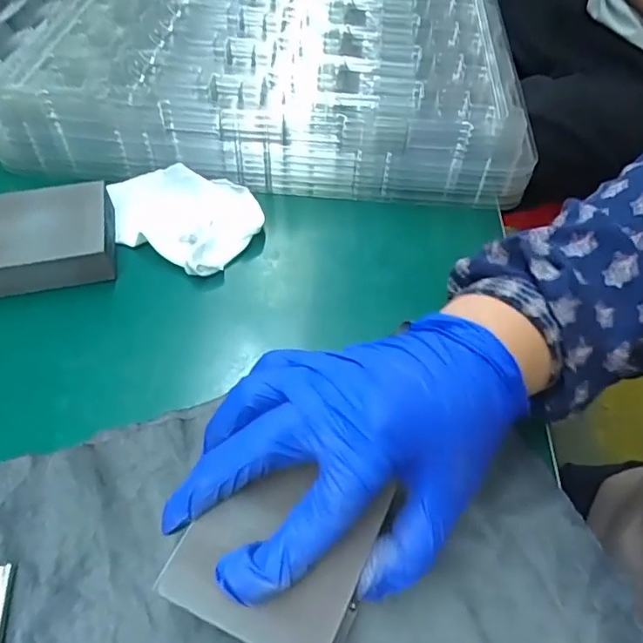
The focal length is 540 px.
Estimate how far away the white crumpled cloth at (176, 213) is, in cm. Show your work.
Opposite edges: (106, 186), (249, 243)
True size ≈ 10.6 cm
Apparent size = sqrt((249 - 106)^2 + (243 - 186)^2) = 154 px
Depth = focal length * true size / apparent size = 540 * 10.6 / 154 = 37.2 cm
